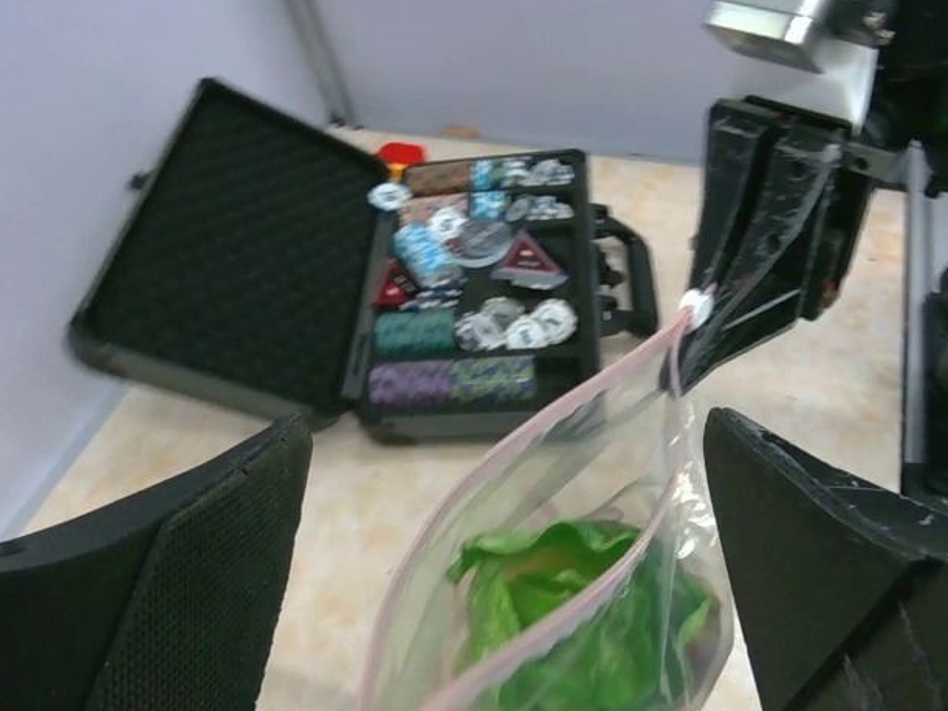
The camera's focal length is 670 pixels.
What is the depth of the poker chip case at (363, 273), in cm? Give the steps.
Actual span ≈ 42.5 cm
Edge pixels: (125, 226), (622, 324)
Span in the image = √((622 − 125)² + (324 − 226)²) = 507 px
Distance from the camera = focal length × actual span ÷ span in the image = 670 × 42.5 ÷ 507 = 56.2 cm
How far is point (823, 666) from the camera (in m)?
0.093
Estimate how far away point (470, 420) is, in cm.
54.6
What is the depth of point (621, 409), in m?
0.295
